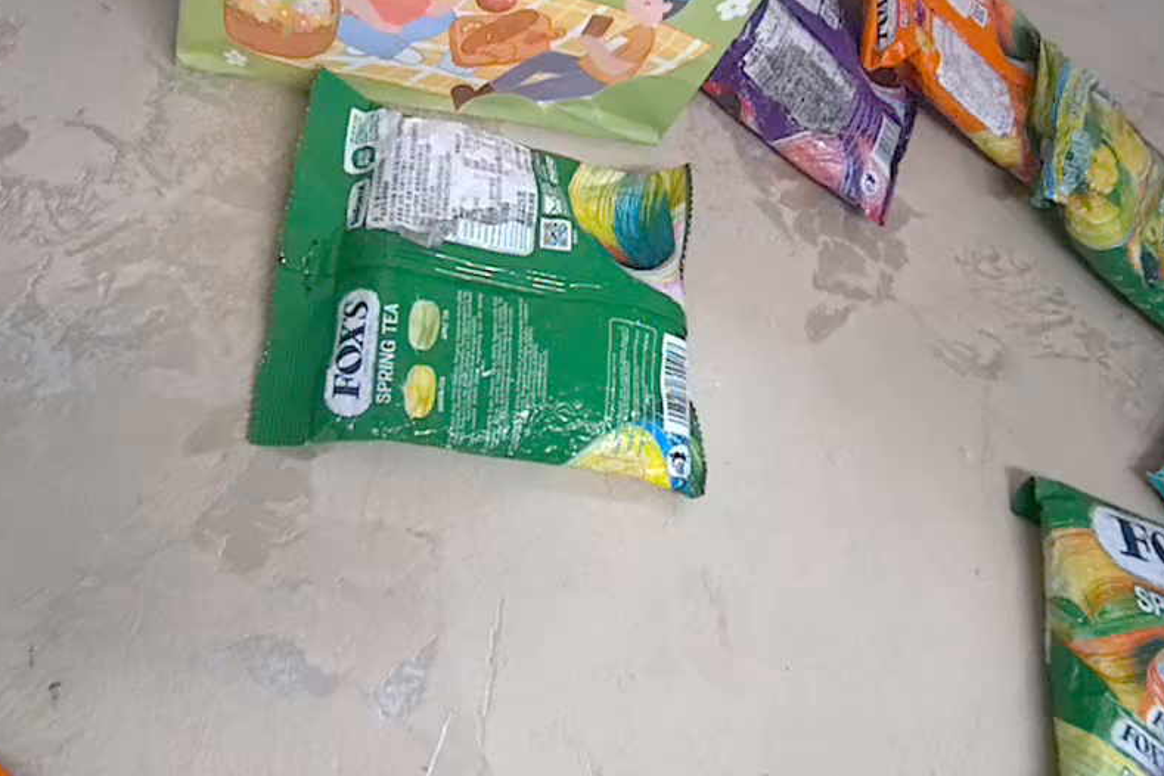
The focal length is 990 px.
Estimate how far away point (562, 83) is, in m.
0.411
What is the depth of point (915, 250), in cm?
50.1
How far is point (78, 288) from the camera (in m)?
0.328
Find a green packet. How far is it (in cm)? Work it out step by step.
Location: (478, 317)
Edge pixels: (279, 257), (682, 305)
Span in pixels = sqrt((682 - 279)**2 + (305 - 257)**2) = 406 px
Physical span ~ 15.2 cm
Depth = focal length * physical span / span in pixels = 990 * 15.2 / 406 = 37.1 cm
